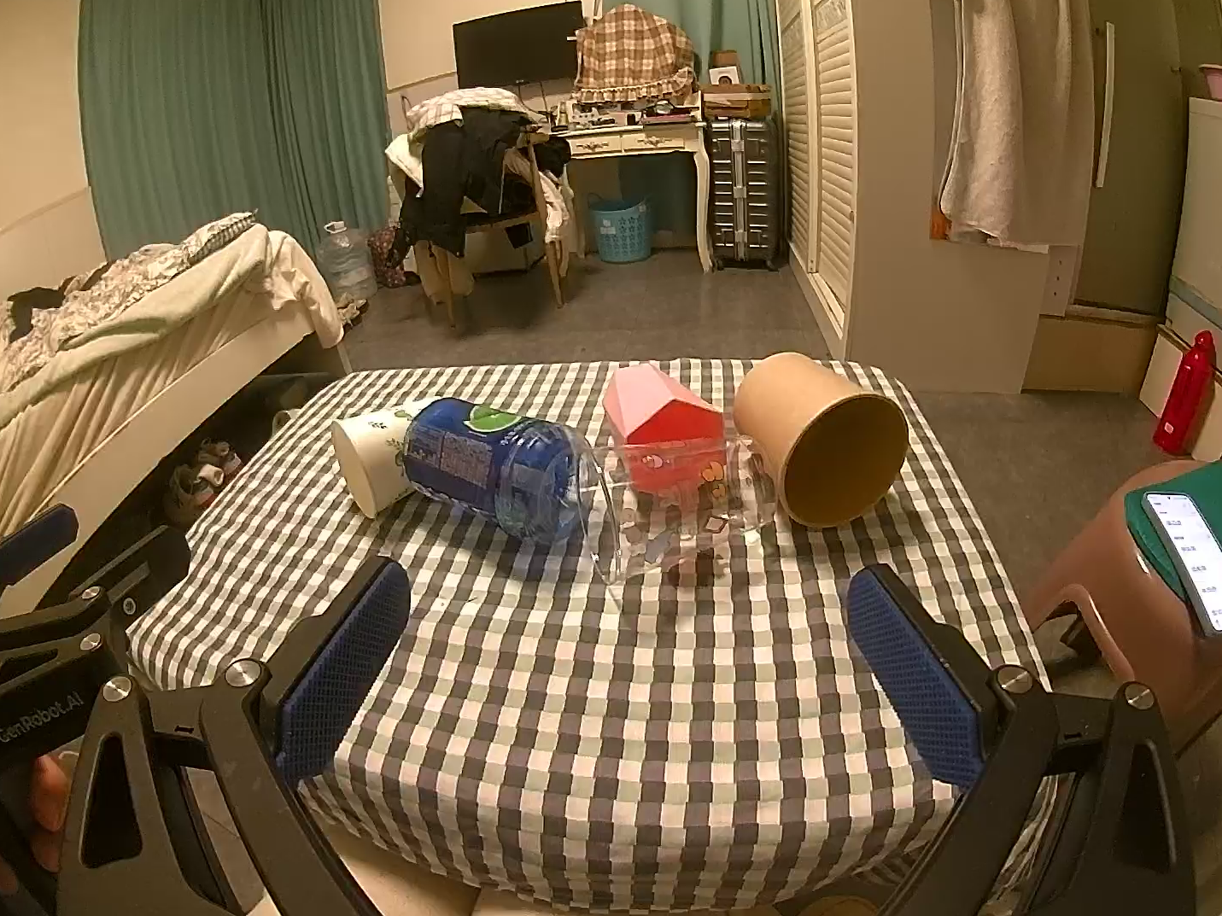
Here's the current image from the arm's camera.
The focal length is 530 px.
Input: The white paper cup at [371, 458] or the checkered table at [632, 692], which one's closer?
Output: The checkered table
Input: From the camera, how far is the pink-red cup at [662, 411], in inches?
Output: ~12 in
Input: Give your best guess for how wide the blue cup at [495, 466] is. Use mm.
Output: ~59 mm
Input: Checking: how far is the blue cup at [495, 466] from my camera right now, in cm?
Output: ~27 cm
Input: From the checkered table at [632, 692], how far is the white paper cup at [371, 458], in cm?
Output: ~21 cm
